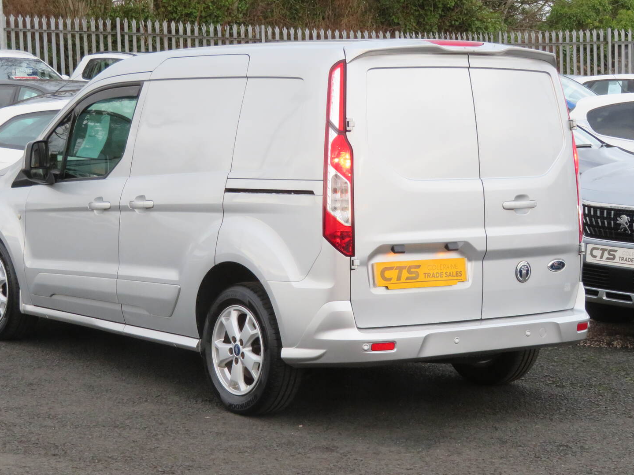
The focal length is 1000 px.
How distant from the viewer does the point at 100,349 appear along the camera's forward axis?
679 cm

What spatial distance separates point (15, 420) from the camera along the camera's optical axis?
5.00m

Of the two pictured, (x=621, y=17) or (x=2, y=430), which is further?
(x=621, y=17)

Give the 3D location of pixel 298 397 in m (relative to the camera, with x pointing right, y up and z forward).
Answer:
(-0.11, -0.89, 5.55)

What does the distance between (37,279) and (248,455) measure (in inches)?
102

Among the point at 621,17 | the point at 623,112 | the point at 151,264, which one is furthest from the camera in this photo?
the point at 621,17

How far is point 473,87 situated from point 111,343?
134 inches

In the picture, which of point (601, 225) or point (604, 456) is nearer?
point (604, 456)

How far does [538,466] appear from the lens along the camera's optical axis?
4.41 metres

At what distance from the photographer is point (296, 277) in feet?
15.3

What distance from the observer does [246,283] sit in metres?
5.00

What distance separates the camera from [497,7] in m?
36.2

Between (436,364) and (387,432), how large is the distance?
160cm

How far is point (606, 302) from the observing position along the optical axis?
6.77 m

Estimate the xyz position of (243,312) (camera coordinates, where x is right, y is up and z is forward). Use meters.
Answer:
(-0.37, -0.38, 5.07)

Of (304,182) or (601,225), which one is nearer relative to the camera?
(304,182)

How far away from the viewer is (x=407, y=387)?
5.83 m

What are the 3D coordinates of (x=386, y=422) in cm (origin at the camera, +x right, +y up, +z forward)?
(35, -94, 508)

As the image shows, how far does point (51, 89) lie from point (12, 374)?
23.9ft

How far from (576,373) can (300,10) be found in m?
25.0

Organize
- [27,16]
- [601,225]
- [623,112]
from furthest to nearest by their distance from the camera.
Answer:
1. [27,16]
2. [623,112]
3. [601,225]

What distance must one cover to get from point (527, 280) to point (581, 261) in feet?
1.31

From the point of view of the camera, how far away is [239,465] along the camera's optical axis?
437cm
